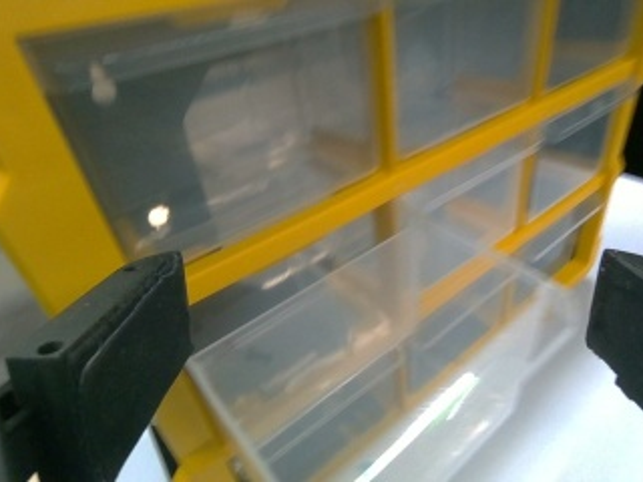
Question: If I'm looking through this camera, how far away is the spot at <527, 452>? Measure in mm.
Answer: Maybe 296 mm.

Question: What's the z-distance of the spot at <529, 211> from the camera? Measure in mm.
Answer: The camera is 305 mm from the spot at <529, 211>.

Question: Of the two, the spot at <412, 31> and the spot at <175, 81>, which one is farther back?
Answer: The spot at <412, 31> is more distant.

